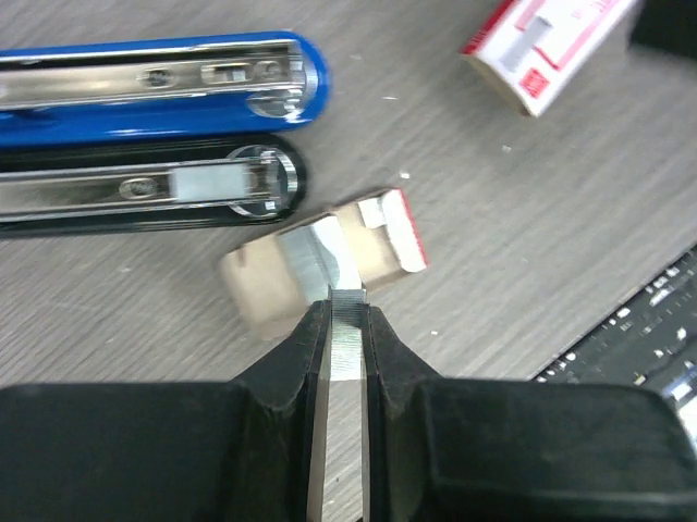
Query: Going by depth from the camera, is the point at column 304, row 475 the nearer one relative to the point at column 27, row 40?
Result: Yes.
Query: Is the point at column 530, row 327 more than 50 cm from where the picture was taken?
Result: No.
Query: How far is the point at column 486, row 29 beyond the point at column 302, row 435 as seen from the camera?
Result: 11.4 cm.
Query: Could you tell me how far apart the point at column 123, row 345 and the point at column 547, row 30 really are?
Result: 22.5 cm.
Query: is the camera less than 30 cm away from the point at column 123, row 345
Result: Yes.
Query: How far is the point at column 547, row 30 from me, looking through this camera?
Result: 17.5 cm.
